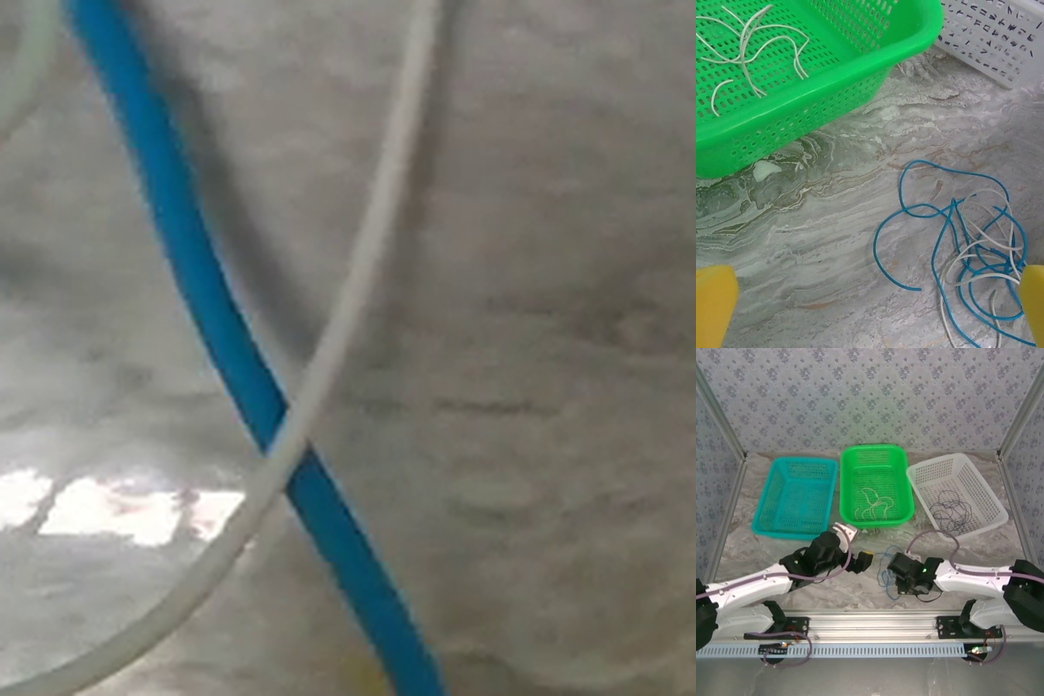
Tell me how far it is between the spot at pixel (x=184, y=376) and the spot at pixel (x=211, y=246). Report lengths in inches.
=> 0.4 inches or so.
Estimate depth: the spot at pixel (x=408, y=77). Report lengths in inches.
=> 3.2 inches from the camera.
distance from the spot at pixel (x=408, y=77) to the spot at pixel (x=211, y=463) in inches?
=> Around 1.2 inches, point to point.
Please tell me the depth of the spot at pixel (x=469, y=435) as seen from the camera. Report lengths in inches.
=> It's 3.4 inches away.
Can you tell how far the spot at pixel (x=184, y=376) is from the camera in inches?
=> About 3.6 inches.
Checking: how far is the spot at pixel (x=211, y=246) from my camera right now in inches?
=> Approximately 3.4 inches.
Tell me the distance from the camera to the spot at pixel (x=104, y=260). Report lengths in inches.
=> It's 3.6 inches away.
